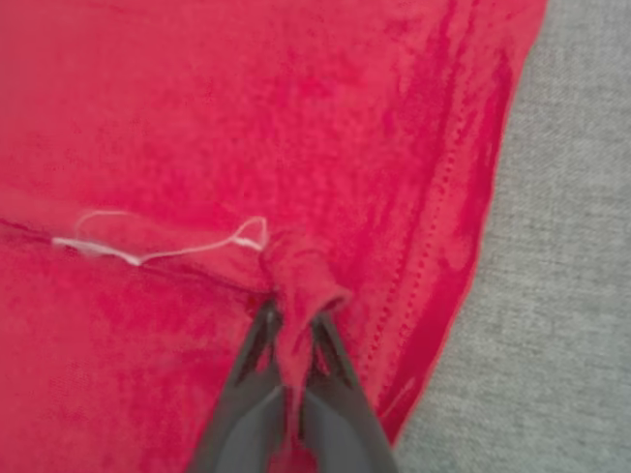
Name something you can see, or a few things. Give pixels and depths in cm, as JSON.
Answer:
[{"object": "red hem", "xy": [444, 213], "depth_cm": 11.4}]

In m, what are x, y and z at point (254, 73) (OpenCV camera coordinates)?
(-0.018, -0.046, 0.136)

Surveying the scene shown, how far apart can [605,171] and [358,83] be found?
2.48 inches

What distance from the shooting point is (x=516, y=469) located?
101mm

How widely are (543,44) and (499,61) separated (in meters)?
0.016

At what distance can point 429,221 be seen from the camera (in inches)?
4.51

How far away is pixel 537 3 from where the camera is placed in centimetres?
12.9

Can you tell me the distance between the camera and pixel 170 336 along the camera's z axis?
117 millimetres

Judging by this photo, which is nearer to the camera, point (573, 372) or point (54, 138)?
point (573, 372)

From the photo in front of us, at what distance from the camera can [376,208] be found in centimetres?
11.9

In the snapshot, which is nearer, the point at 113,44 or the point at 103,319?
the point at 103,319

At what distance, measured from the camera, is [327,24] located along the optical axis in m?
0.137

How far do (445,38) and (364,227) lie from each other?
5.6 centimetres

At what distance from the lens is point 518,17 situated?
0.422ft

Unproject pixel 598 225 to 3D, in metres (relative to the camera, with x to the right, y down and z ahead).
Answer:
(0.064, -0.002, 0.113)

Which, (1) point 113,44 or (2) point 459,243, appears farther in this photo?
(1) point 113,44

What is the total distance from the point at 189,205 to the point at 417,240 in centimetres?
5.9

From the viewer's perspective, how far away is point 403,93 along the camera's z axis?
0.127m
